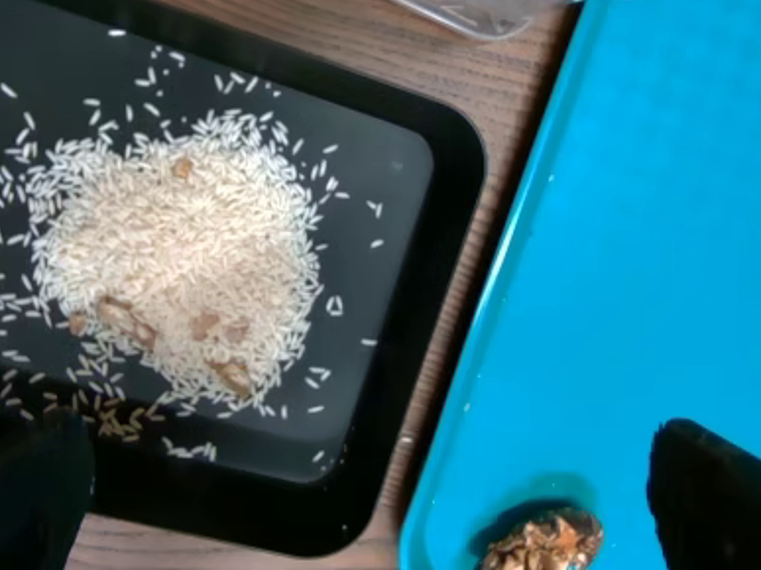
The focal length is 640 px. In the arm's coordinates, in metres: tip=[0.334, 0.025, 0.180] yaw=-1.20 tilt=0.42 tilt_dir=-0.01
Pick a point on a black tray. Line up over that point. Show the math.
Black tray: pixel (264, 500)
Where the gripper would land: (301, 267)
Offset right in the picture ≈ -0.016 m
Offset up in the picture ≈ -0.100 m
Picture right, in the arm's axes = (cos(yaw), sin(yaw)) = (cos(-1.20), sin(-1.20)) = (0.362, -0.932)
Picture up, in the arm's axes = (-sin(yaw), cos(yaw)) = (0.932, 0.362)
Move = offset right × picture right + offset up × picture up = -0.016 × (0.362, -0.932) + (-0.100) × (0.932, 0.362) = (-0.099, -0.021) m
New position = tip + move = (0.334, 0.025) + (-0.099, -0.021) = (0.235, 0.004) m
Length of the move = √((-0.099)² + (-0.021)²) = 0.101 m
Lined up already (within 0.02 m)? 0.101 ≥ 0.02, so no
